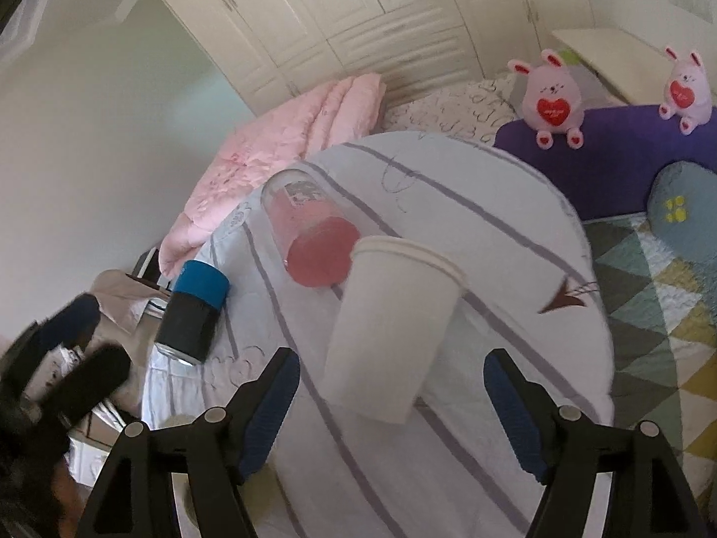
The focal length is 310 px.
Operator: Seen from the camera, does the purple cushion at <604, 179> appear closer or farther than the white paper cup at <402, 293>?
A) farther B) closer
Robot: A) farther
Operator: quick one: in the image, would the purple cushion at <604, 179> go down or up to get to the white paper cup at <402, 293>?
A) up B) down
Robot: B) down
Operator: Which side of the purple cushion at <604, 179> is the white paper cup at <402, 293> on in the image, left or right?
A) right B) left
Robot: B) left
